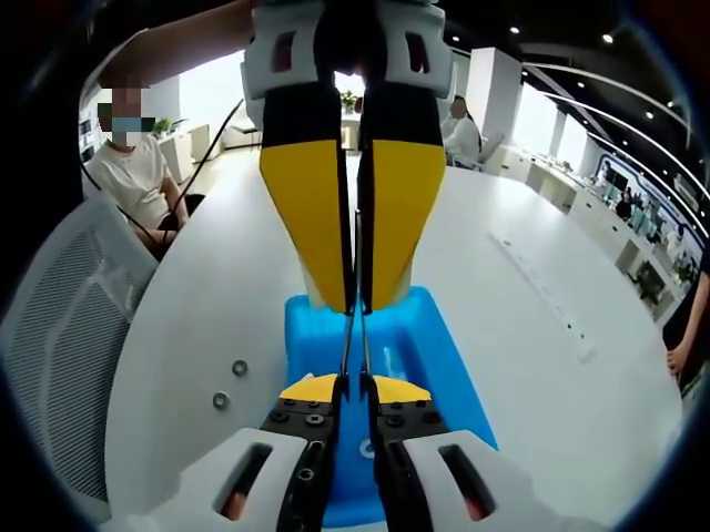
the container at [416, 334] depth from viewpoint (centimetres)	20.7
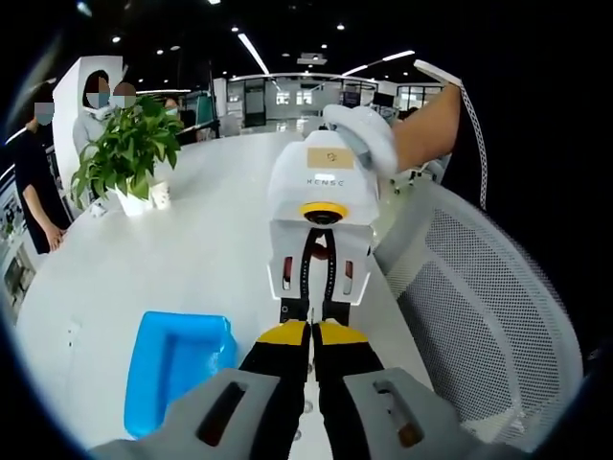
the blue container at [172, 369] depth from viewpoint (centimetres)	16.0
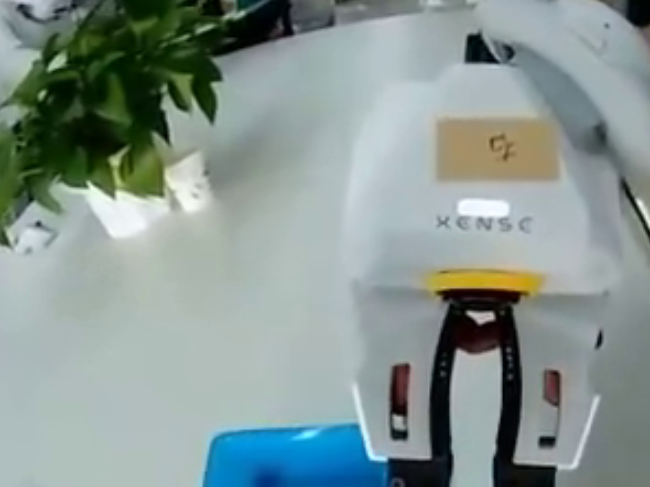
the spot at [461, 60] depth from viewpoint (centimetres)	91.7
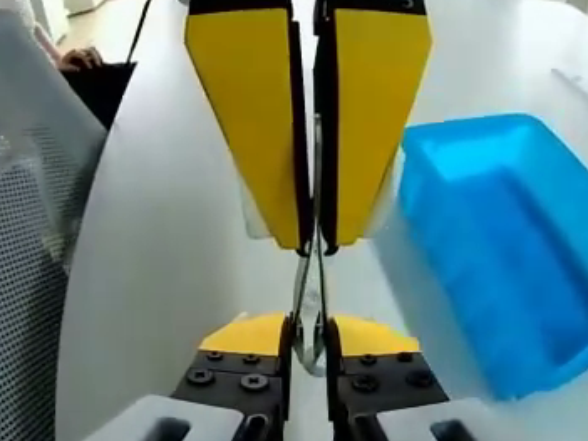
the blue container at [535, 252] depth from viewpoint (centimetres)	19.7
